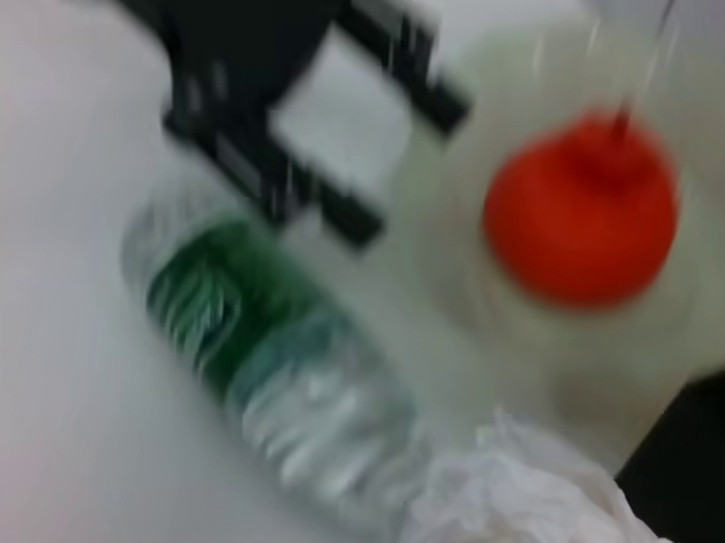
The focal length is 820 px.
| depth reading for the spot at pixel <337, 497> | 28 centimeters |
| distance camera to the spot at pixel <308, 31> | 28 centimeters |
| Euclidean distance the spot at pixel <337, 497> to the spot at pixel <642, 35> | 28 centimeters |
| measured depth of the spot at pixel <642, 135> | 36 centimeters |
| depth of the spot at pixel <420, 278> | 38 centimeters |
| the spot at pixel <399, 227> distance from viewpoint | 40 centimeters |
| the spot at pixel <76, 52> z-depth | 45 centimeters |
